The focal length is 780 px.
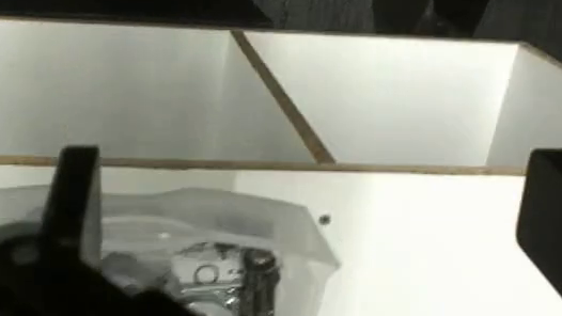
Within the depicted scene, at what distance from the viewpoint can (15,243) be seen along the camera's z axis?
11.1 centimetres

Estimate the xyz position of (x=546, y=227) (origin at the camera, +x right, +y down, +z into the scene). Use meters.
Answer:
(0.051, 0.013, 0.162)

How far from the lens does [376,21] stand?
124.7cm

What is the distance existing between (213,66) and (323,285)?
45.4 cm

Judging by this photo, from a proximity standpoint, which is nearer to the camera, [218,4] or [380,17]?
[218,4]

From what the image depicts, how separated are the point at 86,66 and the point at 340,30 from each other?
2.107ft

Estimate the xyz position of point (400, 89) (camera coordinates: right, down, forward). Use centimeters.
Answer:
(11.6, -7.0, 80.1)

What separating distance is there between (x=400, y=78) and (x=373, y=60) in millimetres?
36

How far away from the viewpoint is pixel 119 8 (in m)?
0.764

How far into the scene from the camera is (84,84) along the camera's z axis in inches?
28.46

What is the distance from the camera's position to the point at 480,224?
0.527 metres

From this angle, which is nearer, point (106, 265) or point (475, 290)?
point (106, 265)

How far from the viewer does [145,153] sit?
766mm

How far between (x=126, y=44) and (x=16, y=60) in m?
0.103

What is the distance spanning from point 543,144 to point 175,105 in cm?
34.1

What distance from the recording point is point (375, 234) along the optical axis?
0.508 m

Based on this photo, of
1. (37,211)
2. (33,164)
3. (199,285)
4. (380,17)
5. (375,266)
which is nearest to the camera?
(37,211)

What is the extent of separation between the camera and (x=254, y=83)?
0.634 metres

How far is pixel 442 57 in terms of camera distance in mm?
797

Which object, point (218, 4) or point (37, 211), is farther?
point (218, 4)

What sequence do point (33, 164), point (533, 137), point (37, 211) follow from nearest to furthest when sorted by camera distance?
point (37, 211) < point (33, 164) < point (533, 137)

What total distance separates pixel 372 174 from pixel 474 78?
1.202 ft

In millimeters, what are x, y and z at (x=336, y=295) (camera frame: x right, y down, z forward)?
(34, 88, 523)
